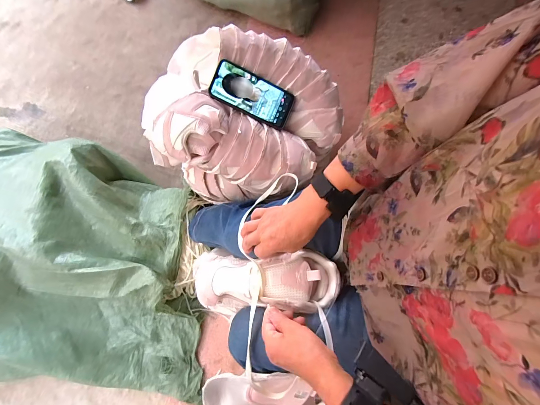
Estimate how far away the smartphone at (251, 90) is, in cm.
52.6
